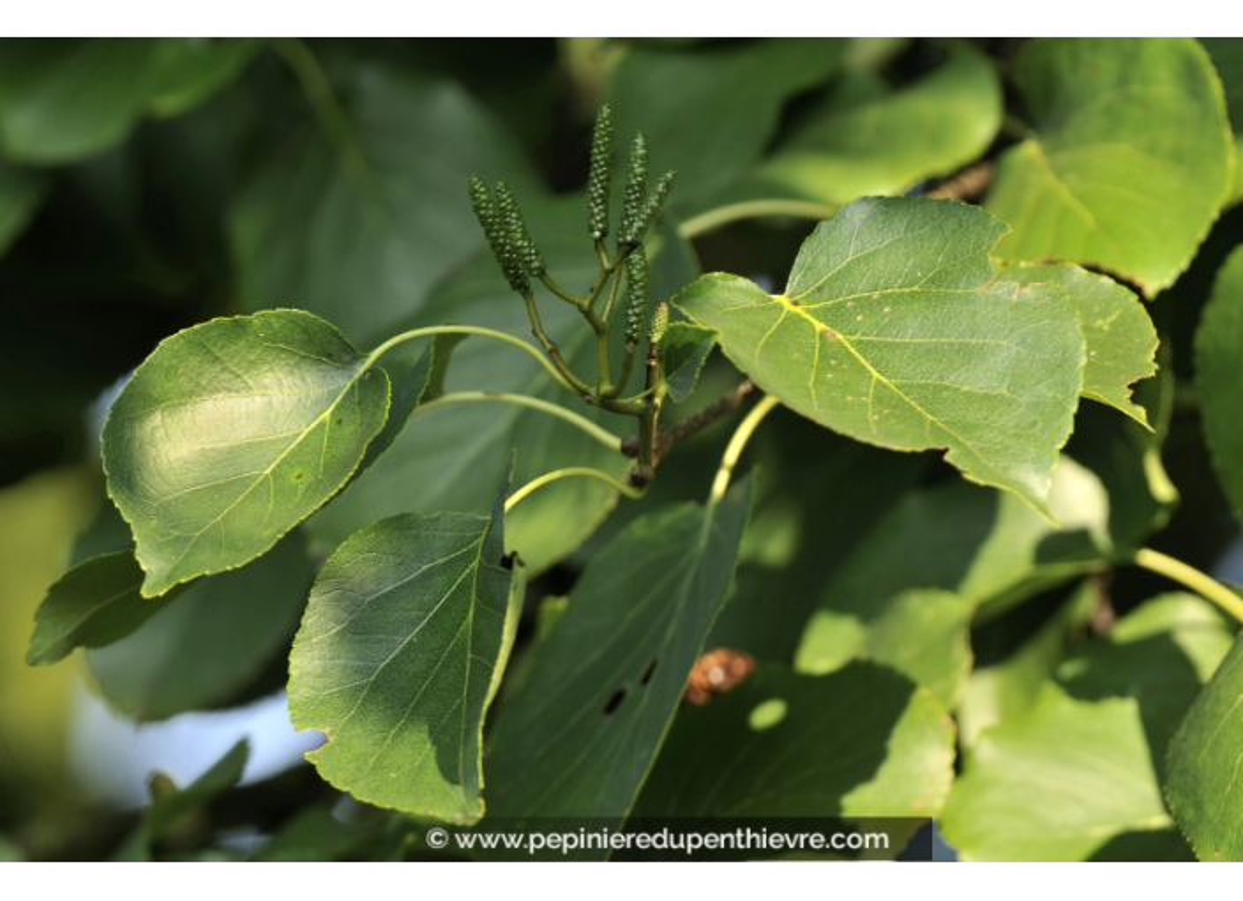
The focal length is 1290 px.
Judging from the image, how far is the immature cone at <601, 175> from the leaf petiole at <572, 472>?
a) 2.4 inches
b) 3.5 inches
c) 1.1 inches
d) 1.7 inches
a) 2.4 inches
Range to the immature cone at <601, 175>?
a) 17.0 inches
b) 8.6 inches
b) 8.6 inches
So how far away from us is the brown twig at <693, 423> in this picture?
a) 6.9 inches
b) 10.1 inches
b) 10.1 inches
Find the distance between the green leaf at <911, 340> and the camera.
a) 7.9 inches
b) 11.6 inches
a) 7.9 inches
